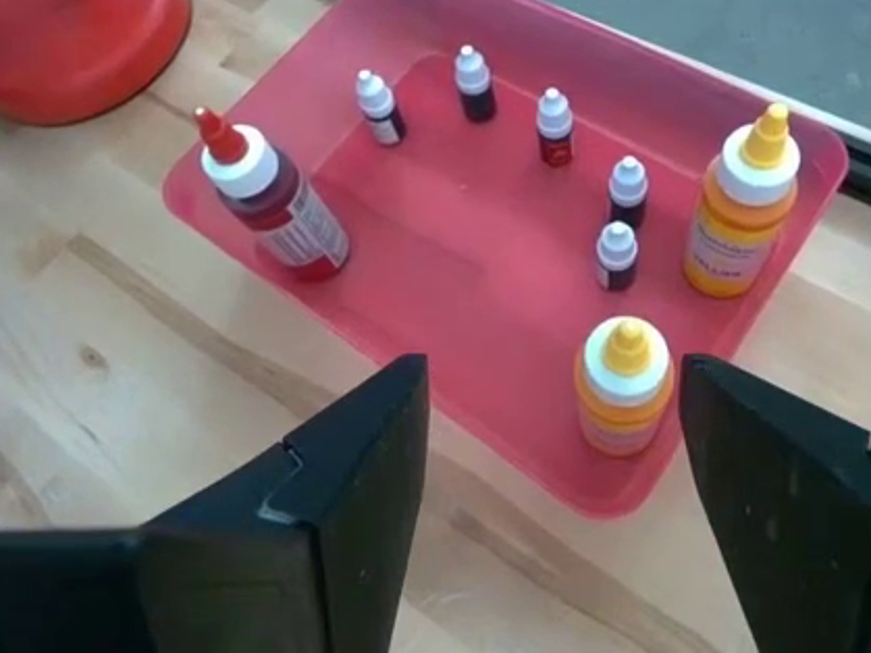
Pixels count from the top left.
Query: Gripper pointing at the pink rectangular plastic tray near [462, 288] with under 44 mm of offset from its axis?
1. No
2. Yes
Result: 1
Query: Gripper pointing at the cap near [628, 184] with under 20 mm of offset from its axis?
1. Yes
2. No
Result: 2
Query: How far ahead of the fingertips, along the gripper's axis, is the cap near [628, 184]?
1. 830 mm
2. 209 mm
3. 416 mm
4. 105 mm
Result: 2
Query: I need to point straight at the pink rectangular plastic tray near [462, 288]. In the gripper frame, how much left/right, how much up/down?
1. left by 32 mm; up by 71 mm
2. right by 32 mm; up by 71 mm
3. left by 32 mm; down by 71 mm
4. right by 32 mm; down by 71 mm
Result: 3
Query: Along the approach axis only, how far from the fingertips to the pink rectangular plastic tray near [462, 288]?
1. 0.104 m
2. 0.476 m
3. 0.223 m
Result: 3
